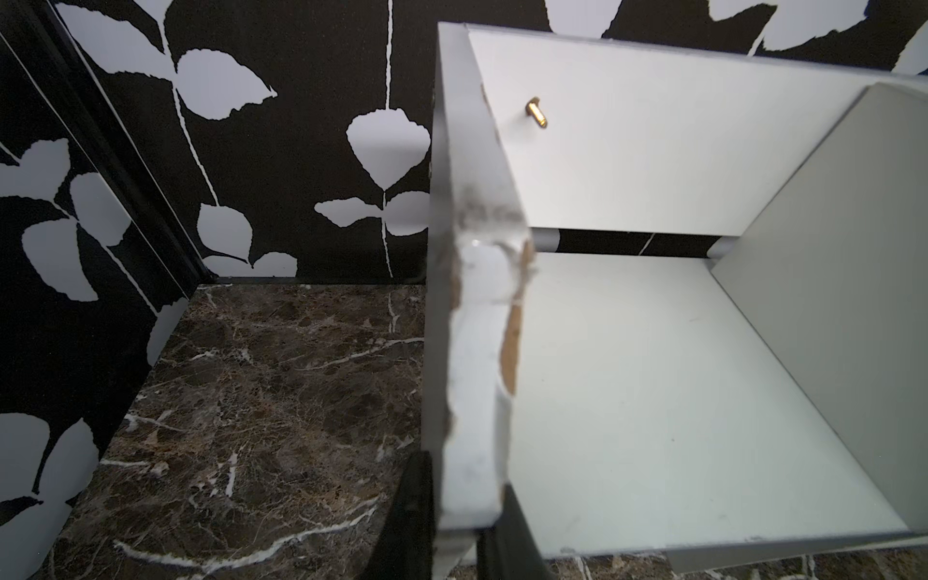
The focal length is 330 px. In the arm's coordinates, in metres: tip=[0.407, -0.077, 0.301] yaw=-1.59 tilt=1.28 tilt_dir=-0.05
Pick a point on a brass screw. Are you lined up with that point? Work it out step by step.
Brass screw: pixel (537, 114)
Spot straight below the gripper: (456, 465)
Gap right in the picture: about 0.028 m
Gap up in the picture: about 0.111 m
Picture right, in the arm's axes = (cos(yaw), sin(yaw)) = (cos(-1.59), sin(-1.59)) = (-0.019, -1.000)
Picture up, in the arm's axes = (-sin(yaw), cos(yaw)) = (1.000, -0.019)
Move = gap right * picture right + gap up * picture up = 0.028 * (-0.019, -1.000) + 0.111 * (1.000, -0.019) = (0.110, -0.030) m
Target = tip + move = (0.407, -0.077) + (0.110, -0.030) = (0.517, -0.107) m
Distance to move = sqrt(0.110^2 + (-0.030)^2) = 0.114 m
Lined up (within 0.02 m)? 0.114 >= 0.02, so no
